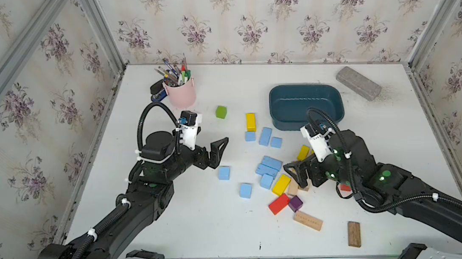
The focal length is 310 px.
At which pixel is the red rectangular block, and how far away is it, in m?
(276, 206), 0.870 m
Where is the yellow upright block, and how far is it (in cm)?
(250, 119), 103.4 cm
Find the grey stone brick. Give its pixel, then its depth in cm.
(358, 82), 113.7 cm
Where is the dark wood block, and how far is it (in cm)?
(353, 227), 82.6 cm
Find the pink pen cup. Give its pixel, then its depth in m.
(183, 96), 1.033 m
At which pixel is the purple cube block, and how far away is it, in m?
(295, 202), 0.857 m
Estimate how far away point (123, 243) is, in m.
0.51
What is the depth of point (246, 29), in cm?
115.4
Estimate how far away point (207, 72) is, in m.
1.23
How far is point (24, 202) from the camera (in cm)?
76.3
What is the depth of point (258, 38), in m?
1.18
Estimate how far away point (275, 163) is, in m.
0.95
